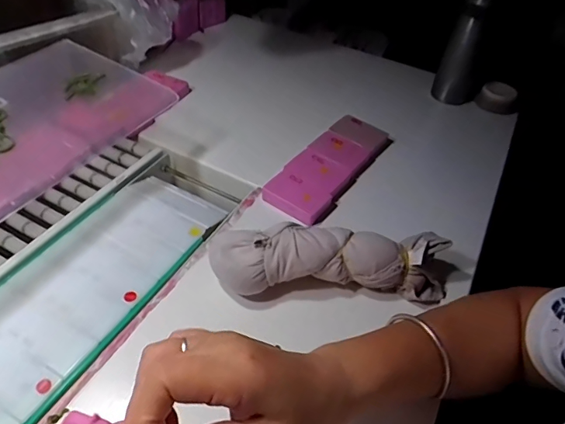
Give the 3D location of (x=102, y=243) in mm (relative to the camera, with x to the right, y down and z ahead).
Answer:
(-179, 31, 438)

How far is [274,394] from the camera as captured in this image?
228 millimetres

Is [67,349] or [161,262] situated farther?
[161,262]

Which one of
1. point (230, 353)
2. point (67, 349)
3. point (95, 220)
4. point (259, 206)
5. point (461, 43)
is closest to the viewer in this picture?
point (230, 353)

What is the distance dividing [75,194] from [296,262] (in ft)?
0.898

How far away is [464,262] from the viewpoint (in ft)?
1.568

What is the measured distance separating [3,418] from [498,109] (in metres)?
0.737

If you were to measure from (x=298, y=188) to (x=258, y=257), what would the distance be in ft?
0.447

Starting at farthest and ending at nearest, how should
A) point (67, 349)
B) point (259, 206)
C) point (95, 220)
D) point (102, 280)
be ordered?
point (259, 206) > point (95, 220) > point (102, 280) > point (67, 349)

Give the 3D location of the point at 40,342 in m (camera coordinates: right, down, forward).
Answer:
(-0.198, 0.107, 0.360)

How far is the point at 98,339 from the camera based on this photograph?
1.214 feet

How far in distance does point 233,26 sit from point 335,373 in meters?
0.755

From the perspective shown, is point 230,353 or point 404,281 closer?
point 230,353

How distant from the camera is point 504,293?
389 mm

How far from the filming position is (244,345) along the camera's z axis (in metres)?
0.241

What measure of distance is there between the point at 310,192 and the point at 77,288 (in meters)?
0.258

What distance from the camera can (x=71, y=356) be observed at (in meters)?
0.356

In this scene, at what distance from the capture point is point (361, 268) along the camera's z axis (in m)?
0.414

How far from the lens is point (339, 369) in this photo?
0.909ft

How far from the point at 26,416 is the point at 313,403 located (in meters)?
0.226

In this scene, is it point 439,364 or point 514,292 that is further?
point 514,292

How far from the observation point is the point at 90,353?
0.362 meters

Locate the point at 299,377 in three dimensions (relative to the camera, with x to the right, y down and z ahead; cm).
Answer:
(1.0, 9.1, 24.3)
